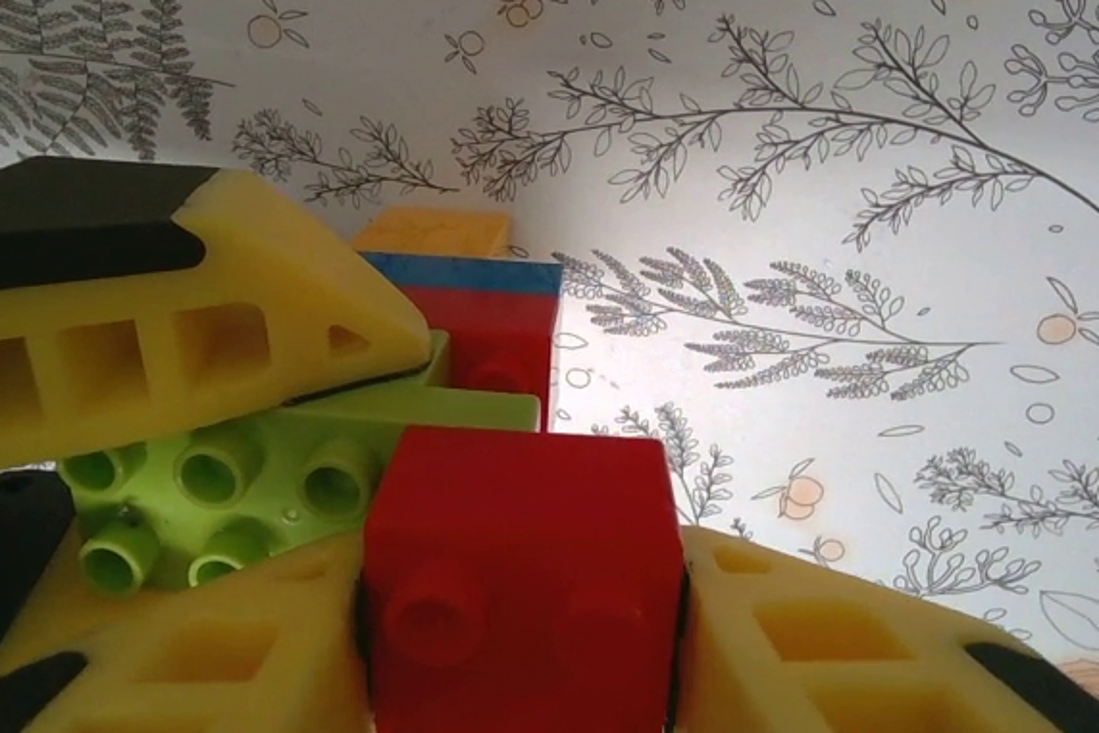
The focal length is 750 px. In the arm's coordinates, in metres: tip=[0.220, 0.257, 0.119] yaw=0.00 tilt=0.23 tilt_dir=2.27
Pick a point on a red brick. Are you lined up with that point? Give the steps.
Red brick: pixel (516, 556)
Going straight down, the gripper lands at: (521, 564)
Error right in the image ≈ 0.002 m
Error up in the image ≈ 0.012 m
Image right, in the arm's axes = (cos(yaw), sin(yaw)) = (cos(0.00), sin(0.00)) = (1.000, 0.000)
Image up, in the arm's axes = (-sin(yaw), cos(yaw)) = (0.000, 1.000)
Move = error right × image right + error up × image up = 0.002 × (1.000, 0.000) + 0.012 × (0.000, 1.000) = (0.002, 0.012) m
Goal = tip + move = (0.220, 0.257) + (0.002, 0.012) = (0.222, 0.269) m
Distance to move = √(0.002² + 0.012²) = 0.012 m
Lined up (within 0.02 m)? 0.012 < 0.02, so yes
